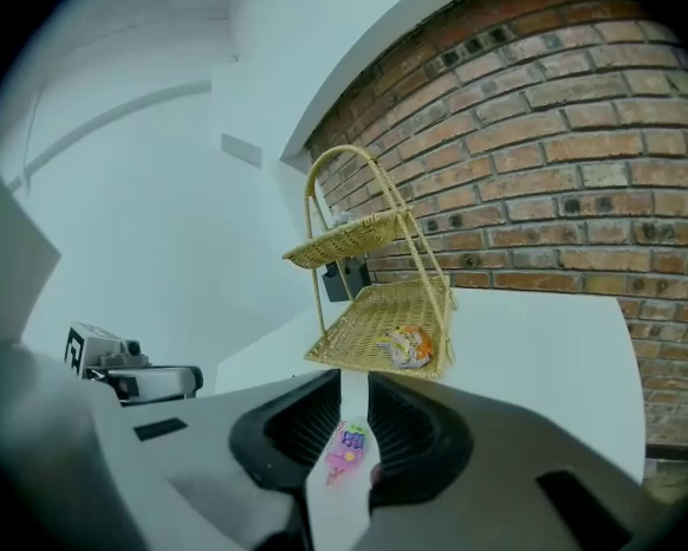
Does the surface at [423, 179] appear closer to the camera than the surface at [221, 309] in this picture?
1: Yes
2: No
1: Yes
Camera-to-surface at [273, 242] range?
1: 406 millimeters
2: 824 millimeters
2: 824 millimeters
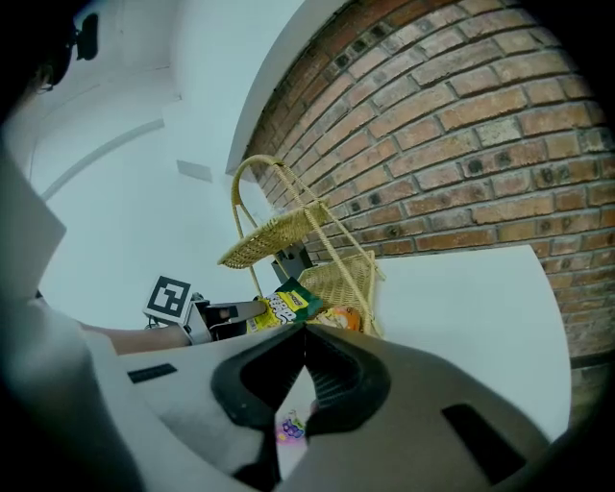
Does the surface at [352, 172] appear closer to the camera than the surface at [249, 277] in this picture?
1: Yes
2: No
1: Yes
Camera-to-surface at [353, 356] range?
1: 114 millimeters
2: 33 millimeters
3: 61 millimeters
3: 61 millimeters
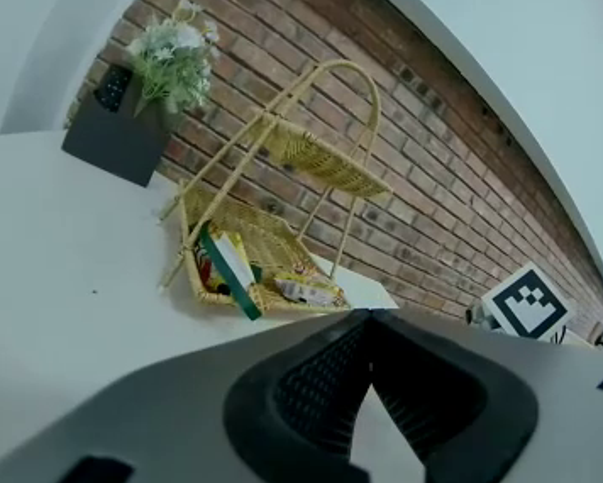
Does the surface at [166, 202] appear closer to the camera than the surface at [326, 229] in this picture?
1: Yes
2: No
1: Yes
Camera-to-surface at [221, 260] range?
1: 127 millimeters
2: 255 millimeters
2: 255 millimeters
